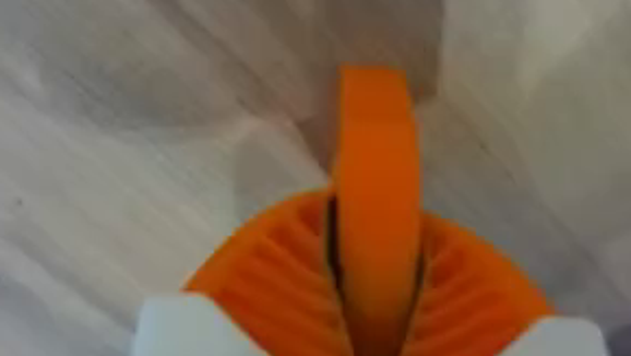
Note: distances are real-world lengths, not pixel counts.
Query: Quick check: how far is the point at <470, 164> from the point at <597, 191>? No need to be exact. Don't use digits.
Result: Forty-six millimetres.
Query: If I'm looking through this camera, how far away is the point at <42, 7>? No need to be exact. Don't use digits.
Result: Two hundred thirty-three millimetres.
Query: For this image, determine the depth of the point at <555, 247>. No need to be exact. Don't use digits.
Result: Two hundred seventy-three millimetres.
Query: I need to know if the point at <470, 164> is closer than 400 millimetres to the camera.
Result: Yes.
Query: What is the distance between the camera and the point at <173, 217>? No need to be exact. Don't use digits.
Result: Two hundred sixty-two millimetres.
